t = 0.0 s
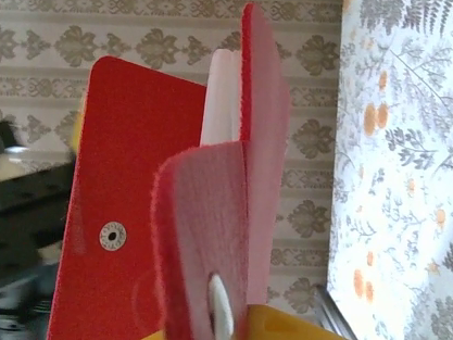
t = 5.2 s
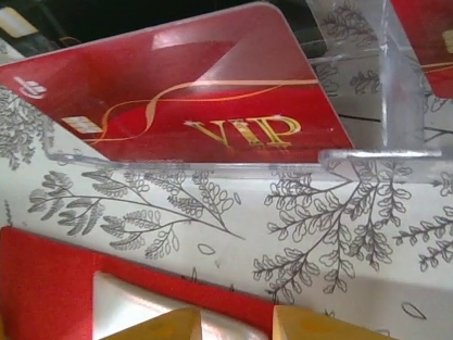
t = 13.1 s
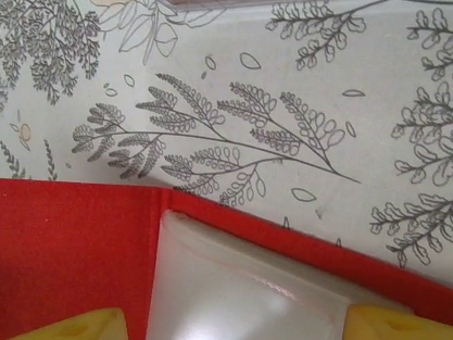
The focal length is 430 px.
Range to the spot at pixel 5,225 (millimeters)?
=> Roughly 125 mm.
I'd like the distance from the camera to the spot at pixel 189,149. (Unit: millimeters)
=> It's 127 mm away.
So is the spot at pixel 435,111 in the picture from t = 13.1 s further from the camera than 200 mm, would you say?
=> No
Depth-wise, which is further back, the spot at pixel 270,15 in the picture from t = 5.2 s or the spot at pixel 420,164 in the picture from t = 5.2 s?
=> The spot at pixel 420,164 in the picture from t = 5.2 s is more distant.
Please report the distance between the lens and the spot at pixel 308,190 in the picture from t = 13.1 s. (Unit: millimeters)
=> Approximately 104 mm.
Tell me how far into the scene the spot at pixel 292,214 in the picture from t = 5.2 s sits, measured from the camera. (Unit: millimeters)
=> Approximately 116 mm.
